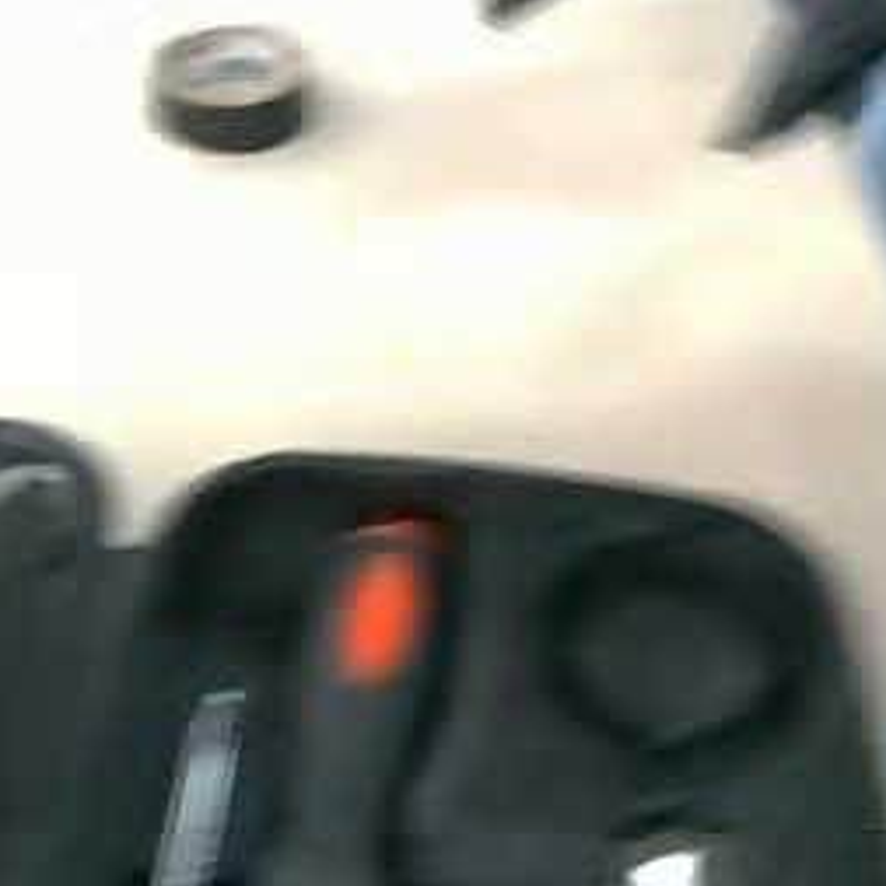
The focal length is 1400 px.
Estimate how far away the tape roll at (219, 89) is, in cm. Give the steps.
True size ~ 4.8 cm
Opposite edges: (148, 89), (302, 89)
Size in the image = 302 - 148 = 154 px
Depth = focal length * true size / size in the image = 1400 * 4.8 / 154 = 43.6 cm
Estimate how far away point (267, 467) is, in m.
0.294
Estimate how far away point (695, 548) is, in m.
0.289
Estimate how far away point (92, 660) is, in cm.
26.1
